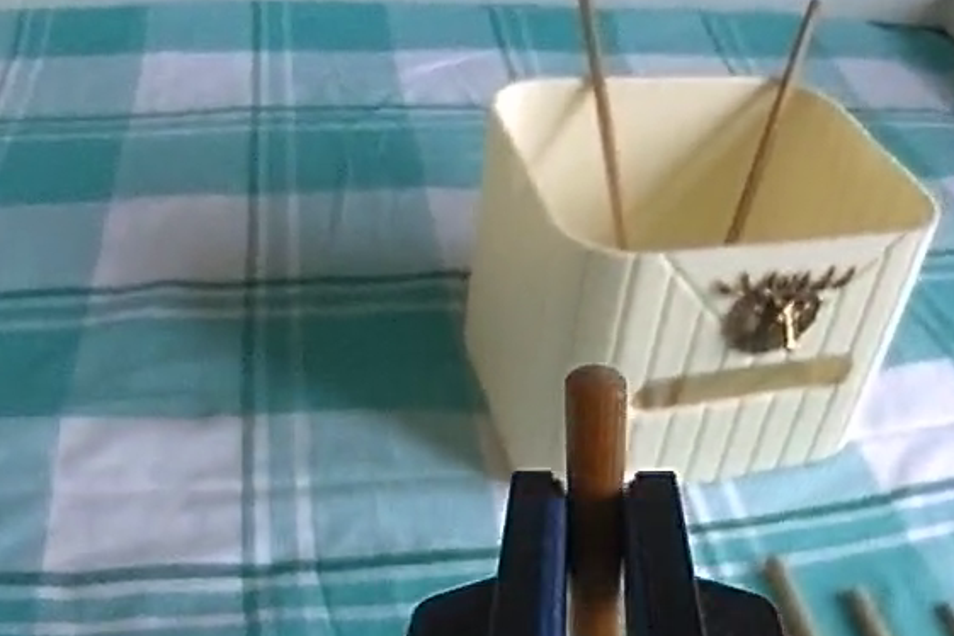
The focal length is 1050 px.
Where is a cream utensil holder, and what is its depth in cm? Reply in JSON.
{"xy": [747, 349], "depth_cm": 38.6}
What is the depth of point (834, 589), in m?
0.393
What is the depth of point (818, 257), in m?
0.372
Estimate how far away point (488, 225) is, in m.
0.430
